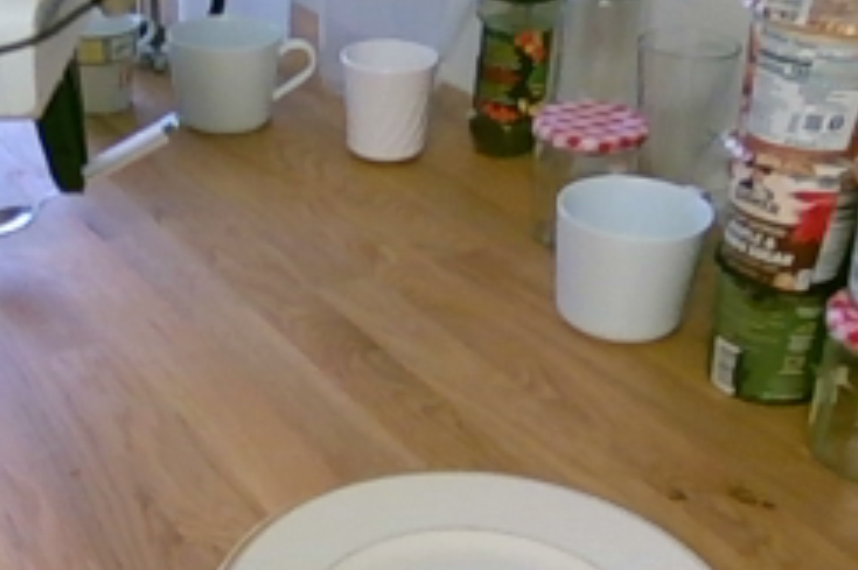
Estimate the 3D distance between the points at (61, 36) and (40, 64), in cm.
5.2
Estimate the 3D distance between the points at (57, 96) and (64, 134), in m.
0.032
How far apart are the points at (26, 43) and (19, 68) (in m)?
0.015
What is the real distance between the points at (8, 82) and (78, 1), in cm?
13.2
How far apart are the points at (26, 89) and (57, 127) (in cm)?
10.7
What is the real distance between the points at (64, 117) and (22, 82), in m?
0.102
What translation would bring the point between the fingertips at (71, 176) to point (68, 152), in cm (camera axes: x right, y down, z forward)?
0.2, -1.2, -3.0
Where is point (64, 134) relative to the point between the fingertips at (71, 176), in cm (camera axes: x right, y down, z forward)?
0.1, -2.1, -4.1
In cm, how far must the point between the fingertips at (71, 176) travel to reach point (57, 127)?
5.2
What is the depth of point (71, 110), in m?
0.920
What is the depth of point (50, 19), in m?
0.848
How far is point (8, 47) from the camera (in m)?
0.794
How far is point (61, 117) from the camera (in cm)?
90.7
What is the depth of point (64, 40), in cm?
87.7
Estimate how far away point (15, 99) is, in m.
0.812
